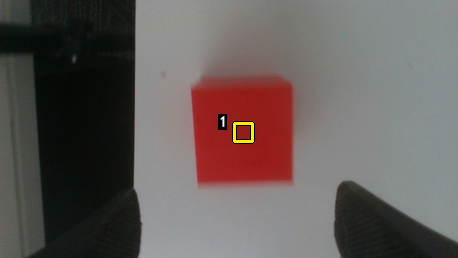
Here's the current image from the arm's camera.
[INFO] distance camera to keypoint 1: 161 millimetres
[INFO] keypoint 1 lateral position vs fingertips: Right by 3 millimetres
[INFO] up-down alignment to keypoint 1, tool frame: Up by 13 millimetres
